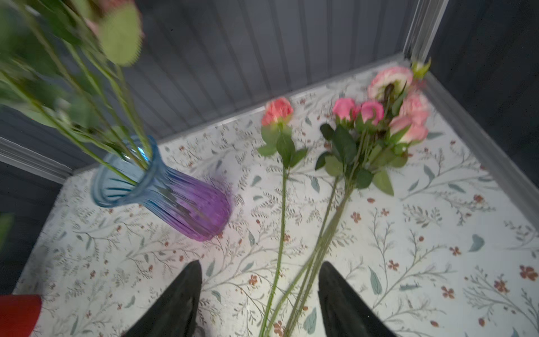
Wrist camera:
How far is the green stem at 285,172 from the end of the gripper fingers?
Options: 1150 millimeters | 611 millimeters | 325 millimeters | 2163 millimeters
325 millimeters
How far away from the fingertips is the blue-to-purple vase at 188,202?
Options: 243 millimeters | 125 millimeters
243 millimeters
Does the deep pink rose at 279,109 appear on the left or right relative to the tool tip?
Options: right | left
right
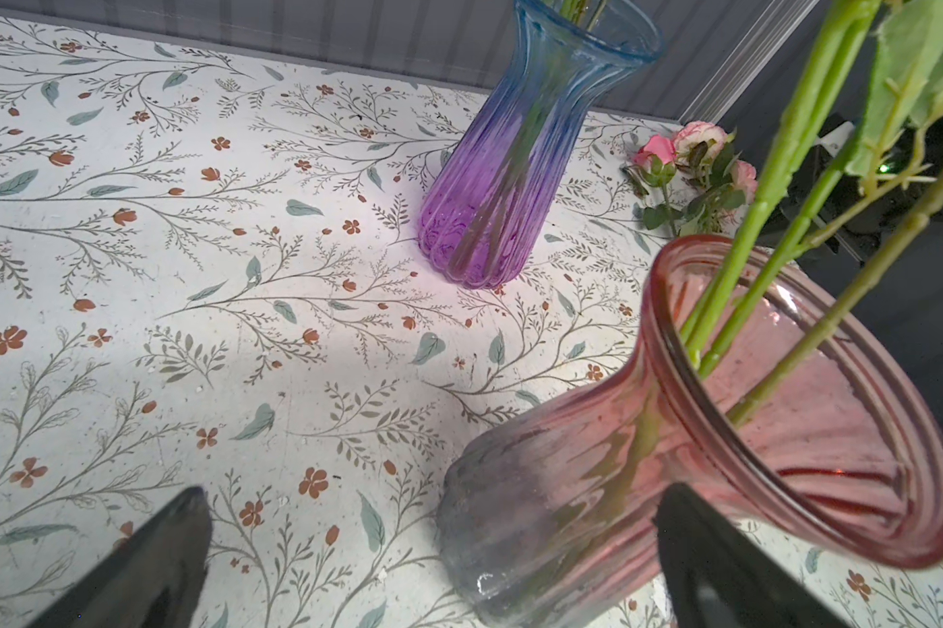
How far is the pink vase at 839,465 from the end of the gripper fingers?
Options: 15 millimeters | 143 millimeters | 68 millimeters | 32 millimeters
143 millimeters
